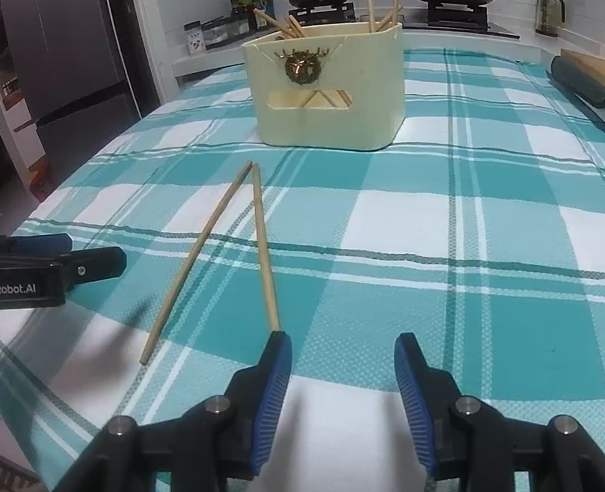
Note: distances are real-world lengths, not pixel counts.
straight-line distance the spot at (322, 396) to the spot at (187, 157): 35.3 cm
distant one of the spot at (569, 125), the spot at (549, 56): The spot at (549, 56)
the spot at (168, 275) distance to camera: 24.5 cm
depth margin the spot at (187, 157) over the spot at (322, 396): 25.2 cm
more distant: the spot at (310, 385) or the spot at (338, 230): The spot at (338, 230)
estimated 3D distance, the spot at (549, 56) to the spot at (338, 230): 68.7 cm
